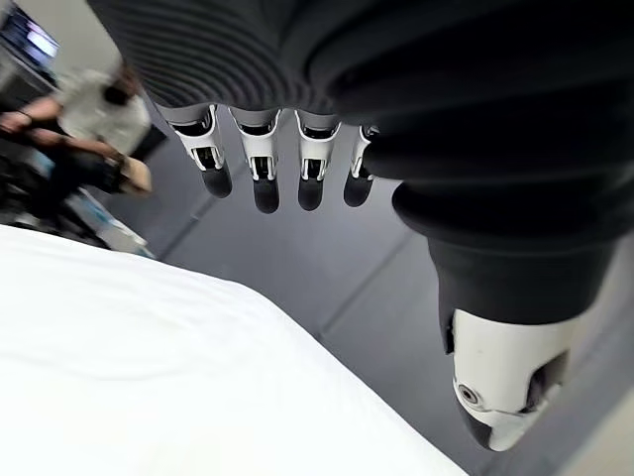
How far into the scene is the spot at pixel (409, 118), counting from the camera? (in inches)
2.6 in
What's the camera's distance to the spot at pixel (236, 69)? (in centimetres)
7.9 cm
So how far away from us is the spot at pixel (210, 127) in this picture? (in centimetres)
14.4 cm
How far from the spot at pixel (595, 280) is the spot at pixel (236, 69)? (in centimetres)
10.2 cm
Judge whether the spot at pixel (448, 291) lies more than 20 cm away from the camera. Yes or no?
no
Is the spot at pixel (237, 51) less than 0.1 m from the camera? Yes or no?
yes
